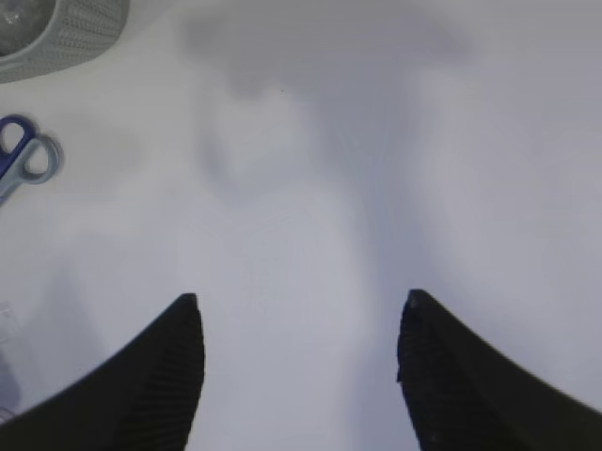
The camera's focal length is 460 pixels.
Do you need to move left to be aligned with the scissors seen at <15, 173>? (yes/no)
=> Yes
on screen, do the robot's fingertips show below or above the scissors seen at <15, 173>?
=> In the picture, the robot's fingertips are below the scissors seen at <15, 173>.
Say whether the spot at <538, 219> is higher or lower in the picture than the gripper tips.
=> The spot at <538, 219> is higher in the picture.
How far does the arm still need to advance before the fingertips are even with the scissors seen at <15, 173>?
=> I'd say 0.215 metres.
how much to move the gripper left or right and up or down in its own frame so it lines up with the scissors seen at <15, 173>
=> Move the gripper 0.196 metres left and 0.041 metres down.
